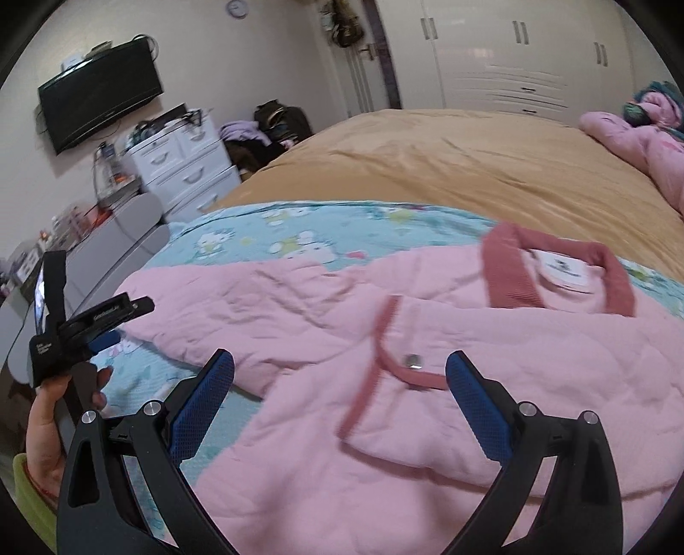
camera to the pink quilted jacket at (428, 342) distance pls
Report lengths in cm. A rough figure will do.
Answer: The depth is 20 cm.
What's the depth of the point at (260, 250) in this frame in cm? A rough figure will do.
Answer: About 44 cm from the camera.
Need depth of the point at (249, 474) from the camera. Report lengths in cm. A rough figure will do.
Answer: The depth is 17 cm.
Which object, the point at (186, 193) or the point at (363, 270), has more distance to the camera?
Answer: My answer is the point at (186, 193).
Find the distance between the point at (443, 164) and the camera. Report lengths in cm. A rough figure will do.
Answer: Close to 55 cm.
Which object lies further away from the lens, the point at (384, 360) or the point at (347, 323)?
Answer: It's the point at (347, 323).
So how far is the point at (186, 193) from the pink quilted jacket at (428, 342) in cm? A rough figure will do.
Answer: Looks like 137 cm.
